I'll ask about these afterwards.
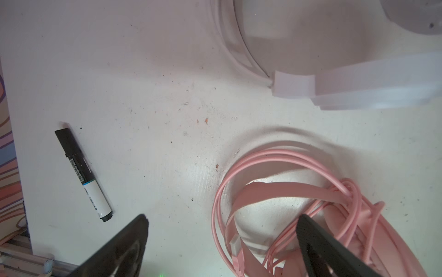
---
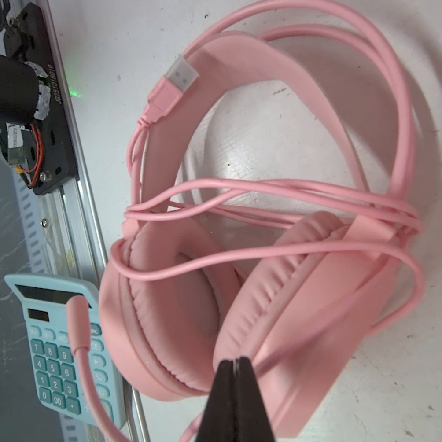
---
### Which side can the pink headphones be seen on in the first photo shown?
right

